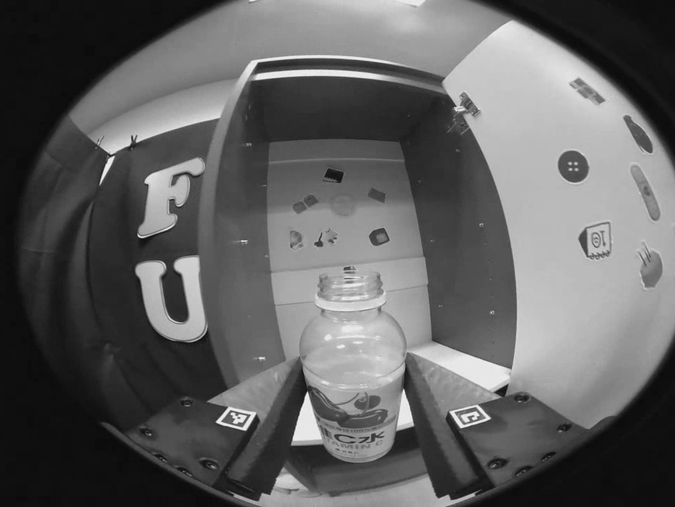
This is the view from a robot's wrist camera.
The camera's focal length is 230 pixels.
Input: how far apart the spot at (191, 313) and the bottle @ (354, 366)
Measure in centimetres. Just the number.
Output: 70.4
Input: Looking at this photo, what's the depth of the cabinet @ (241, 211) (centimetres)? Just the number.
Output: 27.7
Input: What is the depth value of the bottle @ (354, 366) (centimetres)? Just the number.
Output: 9.9
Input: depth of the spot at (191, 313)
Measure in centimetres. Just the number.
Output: 59.4
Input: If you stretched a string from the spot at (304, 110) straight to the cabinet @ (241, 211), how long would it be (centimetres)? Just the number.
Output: 29.6
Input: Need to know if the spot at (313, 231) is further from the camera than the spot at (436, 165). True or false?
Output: true
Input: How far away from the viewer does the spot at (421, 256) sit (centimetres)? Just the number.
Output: 51.9
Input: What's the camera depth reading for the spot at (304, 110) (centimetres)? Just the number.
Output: 38.2
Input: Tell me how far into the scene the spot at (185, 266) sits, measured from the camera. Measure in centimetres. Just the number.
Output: 61.4
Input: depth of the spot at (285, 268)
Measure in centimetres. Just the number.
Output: 47.6
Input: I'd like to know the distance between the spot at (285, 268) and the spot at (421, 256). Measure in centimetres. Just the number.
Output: 31.6
